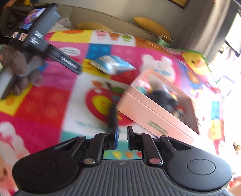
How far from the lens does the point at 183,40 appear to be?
0.710 m

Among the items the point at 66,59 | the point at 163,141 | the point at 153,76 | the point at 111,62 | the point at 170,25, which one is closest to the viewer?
the point at 163,141

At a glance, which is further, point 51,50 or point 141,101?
point 141,101

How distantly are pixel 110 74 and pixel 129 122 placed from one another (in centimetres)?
18.7

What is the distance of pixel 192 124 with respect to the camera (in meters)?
0.263

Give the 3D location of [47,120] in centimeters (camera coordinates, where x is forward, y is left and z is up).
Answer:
(15.5, 12.4, -2.9)

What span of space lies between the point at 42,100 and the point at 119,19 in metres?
1.108

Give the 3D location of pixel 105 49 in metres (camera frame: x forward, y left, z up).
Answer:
(0.414, 0.067, 0.210)

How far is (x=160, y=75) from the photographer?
1.191 ft

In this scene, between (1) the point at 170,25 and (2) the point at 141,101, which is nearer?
(2) the point at 141,101

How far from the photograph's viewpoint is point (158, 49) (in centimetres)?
46.7

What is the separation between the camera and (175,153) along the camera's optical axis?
62mm

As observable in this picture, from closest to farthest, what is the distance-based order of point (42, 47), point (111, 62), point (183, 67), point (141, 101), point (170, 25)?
point (42, 47)
point (141, 101)
point (111, 62)
point (183, 67)
point (170, 25)

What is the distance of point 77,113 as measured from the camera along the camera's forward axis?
0.639 ft

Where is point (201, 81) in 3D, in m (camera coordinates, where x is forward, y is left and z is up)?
(0.444, -0.385, 0.101)

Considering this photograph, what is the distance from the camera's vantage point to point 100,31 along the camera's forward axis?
44.2cm

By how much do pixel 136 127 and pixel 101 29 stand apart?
0.731m

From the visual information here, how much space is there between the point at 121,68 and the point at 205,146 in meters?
0.435

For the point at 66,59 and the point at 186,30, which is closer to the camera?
the point at 66,59

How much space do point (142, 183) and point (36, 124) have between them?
176mm

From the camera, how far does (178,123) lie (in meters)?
0.209

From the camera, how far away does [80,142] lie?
0.258ft

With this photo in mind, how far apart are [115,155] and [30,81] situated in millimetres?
220
